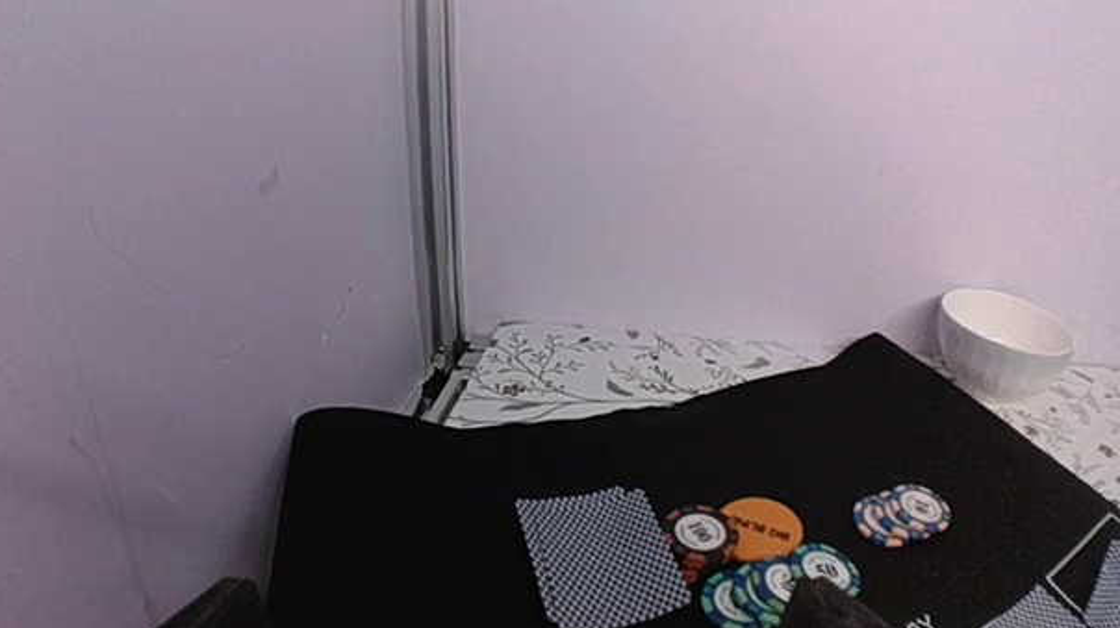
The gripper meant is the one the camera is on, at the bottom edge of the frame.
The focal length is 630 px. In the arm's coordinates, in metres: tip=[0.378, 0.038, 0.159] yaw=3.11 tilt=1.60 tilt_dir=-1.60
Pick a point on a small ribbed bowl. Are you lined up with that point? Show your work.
Small ribbed bowl: pixel (1005, 347)
Going straight down, the gripper lands: below the picture
Offset right in the picture ≈ 0.332 m
Offset up in the picture ≈ 0.245 m
Picture right, in the arm's axes = (cos(yaw), sin(yaw)) = (cos(3.11), sin(3.11)) = (-1.000, 0.032)
Picture up, in the arm's axes = (-sin(yaw), cos(yaw)) = (-0.032, -1.000)
Move = offset right * picture right + offset up * picture up = 0.332 * (-1.000, 0.032) + 0.245 * (-0.032, -1.000) = (-0.340, -0.234) m
New position = tip + move = (0.378, 0.038) + (-0.340, -0.234) = (0.038, -0.196) m
Length of the move = sqrt((-0.340)^2 + (-0.234)^2) = 0.413 m
Lined up (within 0.02 m)? 0.413 >= 0.02, so no
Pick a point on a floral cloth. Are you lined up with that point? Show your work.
Floral cloth: pixel (540, 373)
Going straight down, the gripper lands: below the picture
Offset right in the picture ≈ 0.009 m
Offset up in the picture ≈ 0.342 m
Picture right, in the arm's axes = (cos(yaw), sin(yaw)) = (cos(3.11), sin(3.11)) = (-1.000, 0.032)
Picture up, in the arm's axes = (-sin(yaw), cos(yaw)) = (-0.032, -1.000)
Move = offset right * picture right + offset up * picture up = 0.009 * (-1.000, 0.032) + 0.342 * (-0.032, -1.000) = (-0.020, -0.342) m
New position = tip + move = (0.378, 0.038) + (-0.020, -0.342) = (0.358, -0.304) m
Length of the move = sqrt((-0.020)^2 + (-0.342)^2) = 0.343 m
Lined up (within 0.02 m)? 0.343 >= 0.02, so no
